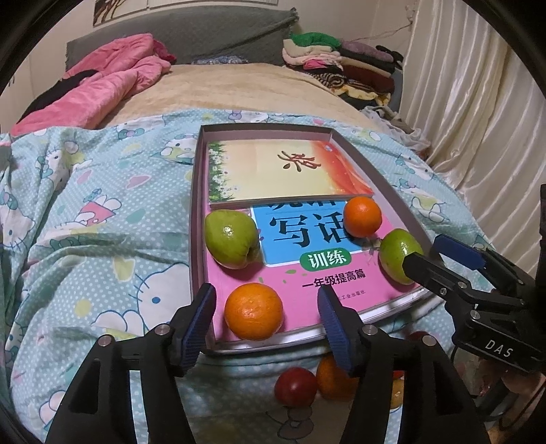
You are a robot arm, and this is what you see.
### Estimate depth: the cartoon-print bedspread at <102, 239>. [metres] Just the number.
0.147

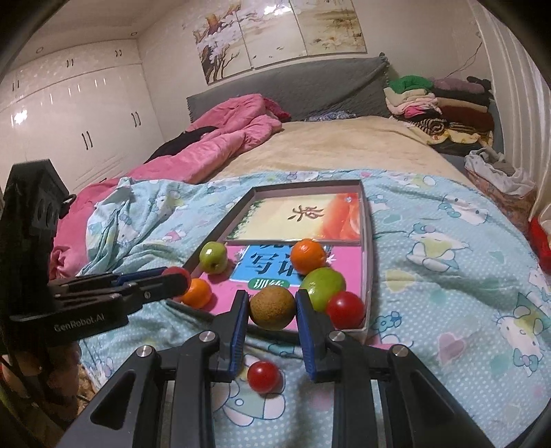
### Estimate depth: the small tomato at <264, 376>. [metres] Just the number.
0.148

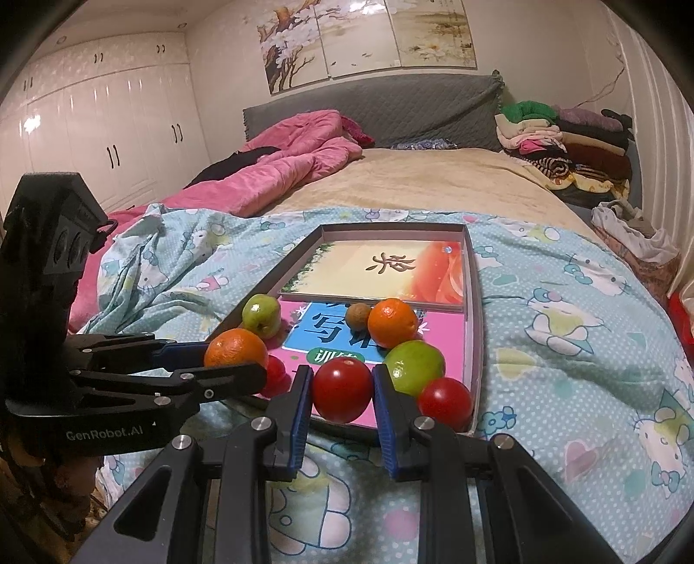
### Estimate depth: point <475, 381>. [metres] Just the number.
0.147

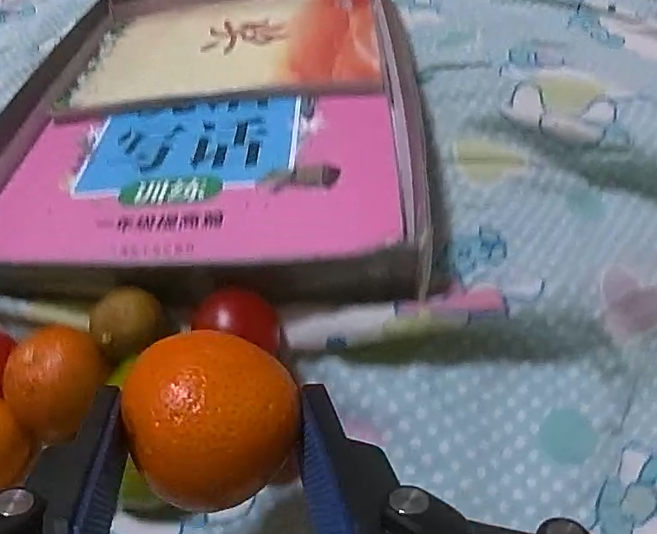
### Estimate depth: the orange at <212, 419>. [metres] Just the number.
0.096

